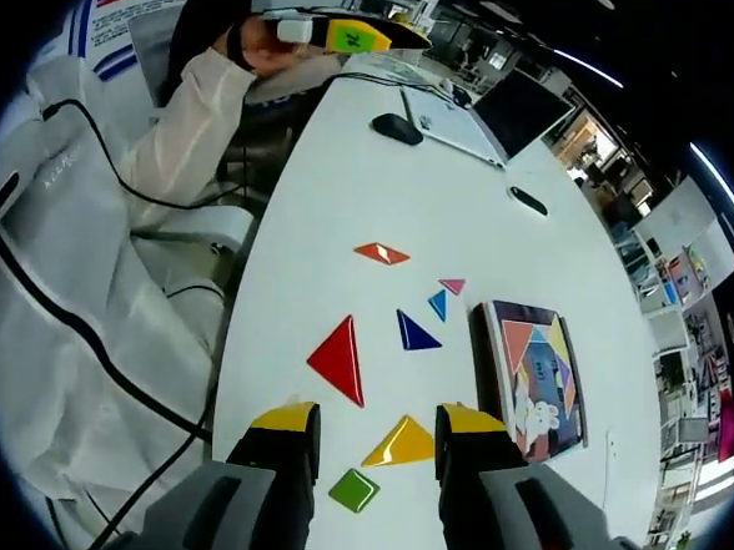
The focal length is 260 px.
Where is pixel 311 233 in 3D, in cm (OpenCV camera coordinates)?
(-5.9, -4.4, 27.5)

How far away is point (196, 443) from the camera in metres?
0.180

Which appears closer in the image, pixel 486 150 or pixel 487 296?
pixel 487 296

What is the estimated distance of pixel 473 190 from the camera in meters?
0.441

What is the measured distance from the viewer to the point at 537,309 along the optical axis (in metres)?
0.304

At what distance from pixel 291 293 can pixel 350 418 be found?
0.121m

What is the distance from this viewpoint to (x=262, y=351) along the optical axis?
0.654 ft

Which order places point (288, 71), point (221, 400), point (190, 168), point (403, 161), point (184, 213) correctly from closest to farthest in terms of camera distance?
point (221, 400)
point (190, 168)
point (184, 213)
point (403, 161)
point (288, 71)

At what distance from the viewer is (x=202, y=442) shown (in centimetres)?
18.5

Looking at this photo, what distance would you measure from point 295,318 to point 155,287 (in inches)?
6.64

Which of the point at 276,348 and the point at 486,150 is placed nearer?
the point at 276,348

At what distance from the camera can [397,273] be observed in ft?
0.927

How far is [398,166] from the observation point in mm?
398

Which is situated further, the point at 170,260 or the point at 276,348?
the point at 170,260

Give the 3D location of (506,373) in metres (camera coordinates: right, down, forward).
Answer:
(0.142, 0.101, 0.229)

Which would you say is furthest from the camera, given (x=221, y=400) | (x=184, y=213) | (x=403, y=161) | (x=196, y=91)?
(x=403, y=161)

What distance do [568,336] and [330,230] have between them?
1.204 feet

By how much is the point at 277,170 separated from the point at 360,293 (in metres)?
0.739

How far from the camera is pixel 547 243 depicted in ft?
1.471

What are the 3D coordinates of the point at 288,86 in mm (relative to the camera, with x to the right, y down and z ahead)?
(-218, -519, 565)

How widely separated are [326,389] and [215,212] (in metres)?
0.296

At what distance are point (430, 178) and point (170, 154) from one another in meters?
0.390

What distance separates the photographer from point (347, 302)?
247mm
